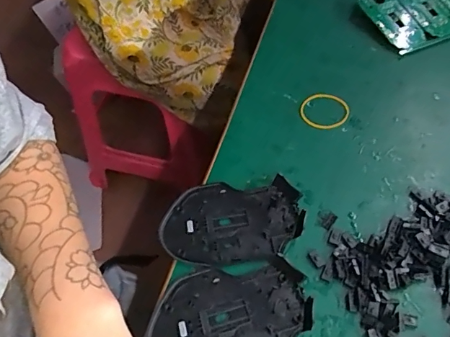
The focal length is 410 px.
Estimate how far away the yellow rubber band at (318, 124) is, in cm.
41.3
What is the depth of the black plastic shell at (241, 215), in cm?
34.0
